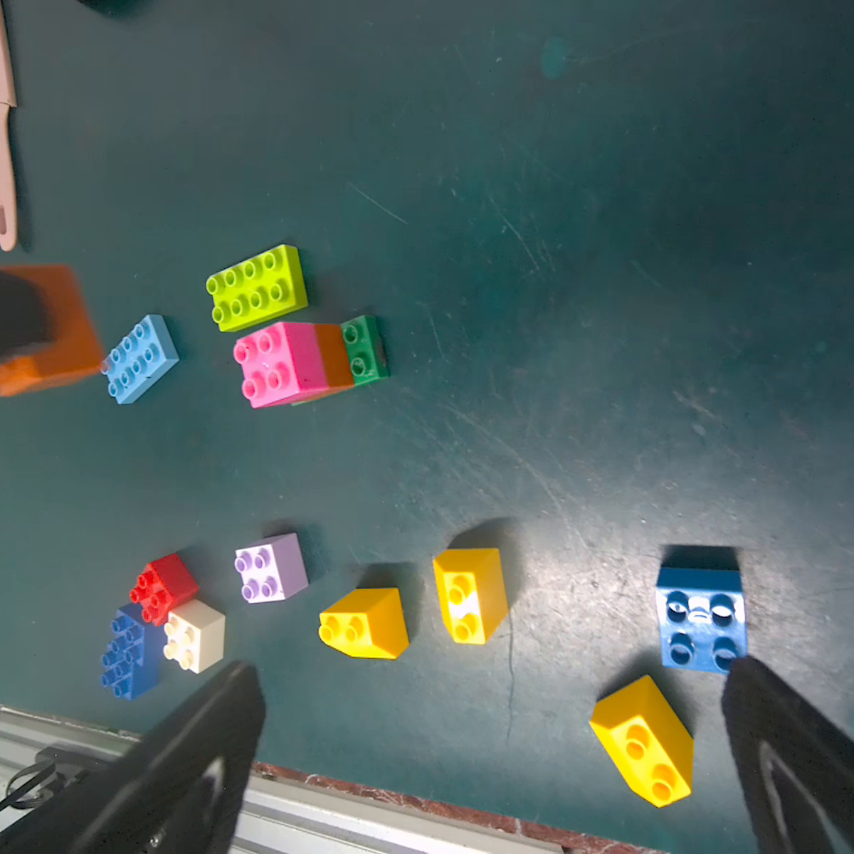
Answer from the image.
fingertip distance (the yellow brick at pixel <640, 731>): 0.132 meters.
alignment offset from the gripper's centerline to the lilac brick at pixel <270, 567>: Left by 0.126 meters, down by 0.110 meters.
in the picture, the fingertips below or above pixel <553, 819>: Above.
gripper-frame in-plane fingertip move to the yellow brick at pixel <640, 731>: Right by 0.063 meters, down by 0.101 meters.
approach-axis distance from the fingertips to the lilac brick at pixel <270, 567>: 0.153 meters.
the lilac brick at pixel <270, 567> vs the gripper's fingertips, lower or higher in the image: Higher.
